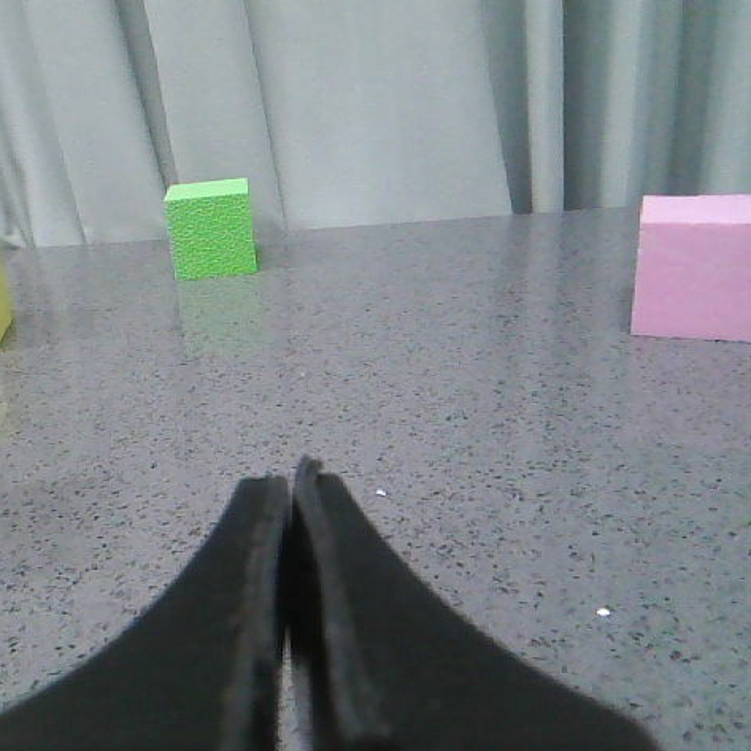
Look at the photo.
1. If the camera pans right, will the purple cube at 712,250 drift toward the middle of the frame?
Yes
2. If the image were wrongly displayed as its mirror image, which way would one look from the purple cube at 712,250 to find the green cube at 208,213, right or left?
Right
